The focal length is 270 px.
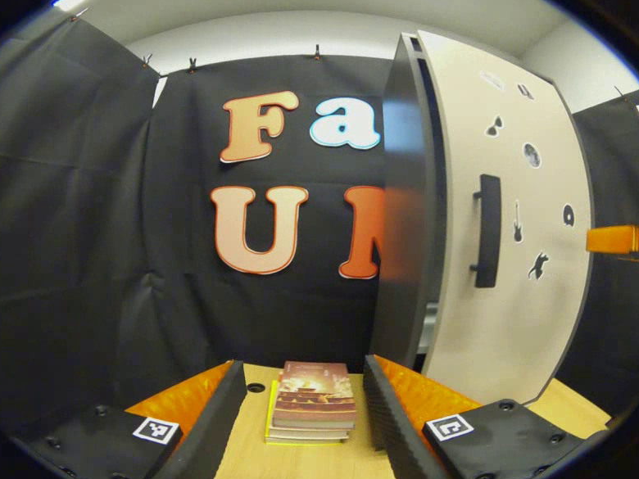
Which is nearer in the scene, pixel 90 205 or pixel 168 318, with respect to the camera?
pixel 90 205

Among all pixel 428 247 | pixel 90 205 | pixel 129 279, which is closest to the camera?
pixel 428 247

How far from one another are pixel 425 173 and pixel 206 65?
103.1 centimetres

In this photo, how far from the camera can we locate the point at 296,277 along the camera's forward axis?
78.1cm

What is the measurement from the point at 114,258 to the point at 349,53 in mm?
1213

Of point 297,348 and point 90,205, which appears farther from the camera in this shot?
point 297,348

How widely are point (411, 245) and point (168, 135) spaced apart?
90.3 cm

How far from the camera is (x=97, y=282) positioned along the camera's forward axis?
0.559 meters

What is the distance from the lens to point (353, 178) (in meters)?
0.766

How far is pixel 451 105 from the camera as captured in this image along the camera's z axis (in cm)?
32.2

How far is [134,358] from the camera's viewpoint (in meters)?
0.632

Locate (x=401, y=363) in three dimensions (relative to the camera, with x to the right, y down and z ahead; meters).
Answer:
(0.133, 0.221, 0.355)

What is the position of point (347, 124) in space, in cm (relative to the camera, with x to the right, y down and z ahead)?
(9.7, -42.2, 77.2)

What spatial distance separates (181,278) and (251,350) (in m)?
0.372

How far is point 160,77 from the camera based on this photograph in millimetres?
742

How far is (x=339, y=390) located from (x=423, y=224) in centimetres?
43.1

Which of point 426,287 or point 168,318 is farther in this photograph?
point 168,318

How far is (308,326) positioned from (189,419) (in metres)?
0.748

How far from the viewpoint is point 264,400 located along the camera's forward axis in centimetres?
56.8

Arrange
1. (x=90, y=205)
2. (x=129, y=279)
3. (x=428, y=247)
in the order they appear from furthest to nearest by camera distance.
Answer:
(x=129, y=279) > (x=90, y=205) > (x=428, y=247)

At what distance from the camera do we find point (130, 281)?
0.691 meters

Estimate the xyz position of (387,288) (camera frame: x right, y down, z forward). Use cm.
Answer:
(15.5, 12.5, 56.6)

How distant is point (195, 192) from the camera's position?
802mm
